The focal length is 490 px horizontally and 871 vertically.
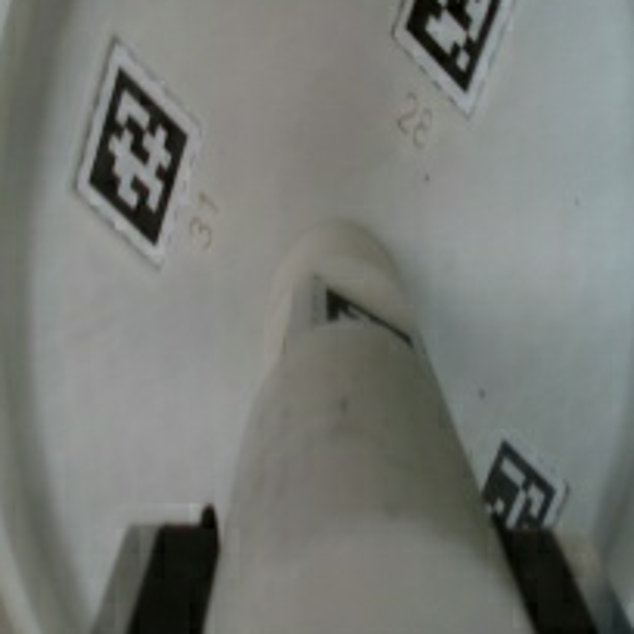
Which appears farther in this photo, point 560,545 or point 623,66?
point 623,66

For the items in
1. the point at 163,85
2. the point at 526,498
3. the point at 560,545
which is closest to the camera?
the point at 560,545

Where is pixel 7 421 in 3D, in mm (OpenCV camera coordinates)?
(-86, 16, 138)

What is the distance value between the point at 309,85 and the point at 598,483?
0.365 feet

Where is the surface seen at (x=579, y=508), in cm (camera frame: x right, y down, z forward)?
(8.2, 3.3, 15.4)

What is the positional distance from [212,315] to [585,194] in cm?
10.8

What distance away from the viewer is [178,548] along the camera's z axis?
0.085 meters

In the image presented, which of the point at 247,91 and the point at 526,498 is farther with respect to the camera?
the point at 526,498

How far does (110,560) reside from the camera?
152 millimetres

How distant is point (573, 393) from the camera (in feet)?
0.485

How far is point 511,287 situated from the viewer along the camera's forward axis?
14.3cm

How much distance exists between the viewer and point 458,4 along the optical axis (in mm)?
130

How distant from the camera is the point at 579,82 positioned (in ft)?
0.439

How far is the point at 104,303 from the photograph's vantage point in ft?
0.457

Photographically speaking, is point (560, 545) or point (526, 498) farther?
point (526, 498)

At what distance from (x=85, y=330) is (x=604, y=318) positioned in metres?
0.150

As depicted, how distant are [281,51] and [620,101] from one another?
93 mm

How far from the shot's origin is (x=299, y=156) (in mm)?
135

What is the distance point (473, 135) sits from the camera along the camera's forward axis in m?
0.136

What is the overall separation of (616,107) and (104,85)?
13.9cm

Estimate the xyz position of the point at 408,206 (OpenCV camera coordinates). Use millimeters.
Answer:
(26, -18, 138)

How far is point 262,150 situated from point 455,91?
0.176 feet

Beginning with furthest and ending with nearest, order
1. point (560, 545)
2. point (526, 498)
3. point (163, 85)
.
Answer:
1. point (526, 498)
2. point (163, 85)
3. point (560, 545)
